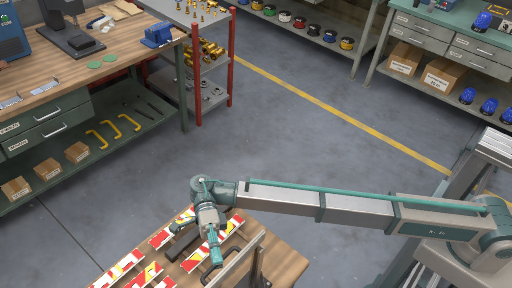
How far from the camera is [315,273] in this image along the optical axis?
216.9cm

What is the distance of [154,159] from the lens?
8.900ft

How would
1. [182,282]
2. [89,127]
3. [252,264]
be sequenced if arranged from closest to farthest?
1. [252,264]
2. [182,282]
3. [89,127]

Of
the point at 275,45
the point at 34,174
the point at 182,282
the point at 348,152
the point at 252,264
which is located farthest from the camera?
the point at 275,45

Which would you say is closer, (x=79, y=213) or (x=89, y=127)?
(x=79, y=213)

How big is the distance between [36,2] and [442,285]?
3011 millimetres

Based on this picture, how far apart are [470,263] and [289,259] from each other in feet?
1.86

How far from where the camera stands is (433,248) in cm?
115.7

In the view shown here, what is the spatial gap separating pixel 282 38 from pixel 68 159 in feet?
8.93

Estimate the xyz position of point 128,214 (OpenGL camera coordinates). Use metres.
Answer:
(-0.827, -0.457, -2.357)

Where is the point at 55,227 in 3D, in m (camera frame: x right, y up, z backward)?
(-1.241, -0.517, -2.250)

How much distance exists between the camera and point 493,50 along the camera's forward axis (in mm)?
2711

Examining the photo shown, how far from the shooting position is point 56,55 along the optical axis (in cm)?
207.0

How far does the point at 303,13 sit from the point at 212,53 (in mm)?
1850

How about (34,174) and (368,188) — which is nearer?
(34,174)

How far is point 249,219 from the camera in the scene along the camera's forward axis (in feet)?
4.56

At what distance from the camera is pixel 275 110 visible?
10.627ft

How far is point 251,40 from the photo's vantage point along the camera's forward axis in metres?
4.10

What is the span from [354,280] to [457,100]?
6.466ft

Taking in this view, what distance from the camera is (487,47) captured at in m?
2.73

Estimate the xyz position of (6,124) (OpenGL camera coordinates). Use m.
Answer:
(-1.203, 0.094, -1.751)

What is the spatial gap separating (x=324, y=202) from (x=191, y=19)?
1914mm
